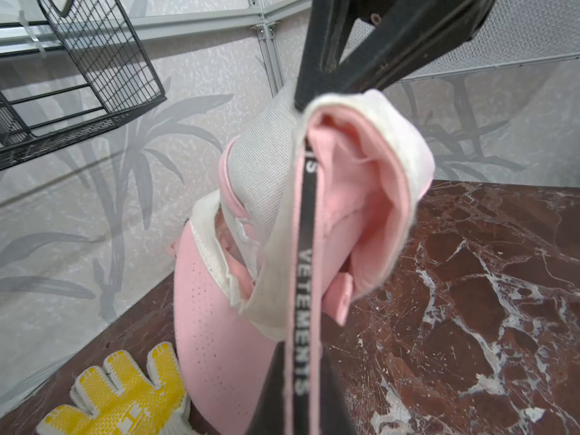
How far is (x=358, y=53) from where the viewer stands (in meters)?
0.087

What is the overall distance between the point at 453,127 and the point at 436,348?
0.462 m

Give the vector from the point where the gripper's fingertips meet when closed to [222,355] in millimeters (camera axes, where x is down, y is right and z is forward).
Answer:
(40, -51, 77)

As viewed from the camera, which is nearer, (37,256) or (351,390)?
(351,390)

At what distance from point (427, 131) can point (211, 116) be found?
51.2cm

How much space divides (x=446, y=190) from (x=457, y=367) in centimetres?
34.6

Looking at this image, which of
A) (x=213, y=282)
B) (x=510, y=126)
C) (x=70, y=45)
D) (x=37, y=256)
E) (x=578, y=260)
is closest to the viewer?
(x=213, y=282)

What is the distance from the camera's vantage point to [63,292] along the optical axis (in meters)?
0.418

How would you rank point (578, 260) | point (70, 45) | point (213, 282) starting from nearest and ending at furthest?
point (213, 282), point (578, 260), point (70, 45)

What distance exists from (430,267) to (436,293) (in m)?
0.045

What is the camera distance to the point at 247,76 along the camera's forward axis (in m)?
0.652

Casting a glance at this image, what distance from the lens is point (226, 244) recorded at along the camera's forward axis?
0.191 m

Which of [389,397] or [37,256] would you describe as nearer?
[389,397]

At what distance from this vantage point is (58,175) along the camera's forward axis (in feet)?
1.306

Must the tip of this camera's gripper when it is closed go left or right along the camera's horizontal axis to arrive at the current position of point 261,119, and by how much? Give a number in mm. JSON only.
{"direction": "left", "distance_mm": 18}

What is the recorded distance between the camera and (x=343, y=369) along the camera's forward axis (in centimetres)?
28.0

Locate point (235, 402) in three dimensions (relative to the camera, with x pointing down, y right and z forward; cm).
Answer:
(11.6, -3.6, 16.6)

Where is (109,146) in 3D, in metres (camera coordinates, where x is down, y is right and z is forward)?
(-0.116, -0.315, 0.444)

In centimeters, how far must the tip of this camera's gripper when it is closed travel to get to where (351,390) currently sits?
21.7

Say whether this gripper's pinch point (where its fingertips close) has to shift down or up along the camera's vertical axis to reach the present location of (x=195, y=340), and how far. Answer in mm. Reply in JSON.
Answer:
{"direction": "down", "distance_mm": 31}

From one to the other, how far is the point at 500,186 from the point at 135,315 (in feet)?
2.360

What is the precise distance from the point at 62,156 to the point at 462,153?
767mm

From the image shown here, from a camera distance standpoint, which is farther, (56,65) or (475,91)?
(475,91)

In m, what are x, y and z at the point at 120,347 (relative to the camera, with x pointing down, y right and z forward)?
(0.189, -0.263, 0.395)

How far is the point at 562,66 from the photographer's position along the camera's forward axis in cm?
39.0

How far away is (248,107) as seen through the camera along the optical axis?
0.669 m

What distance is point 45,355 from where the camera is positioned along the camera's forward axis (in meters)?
0.408
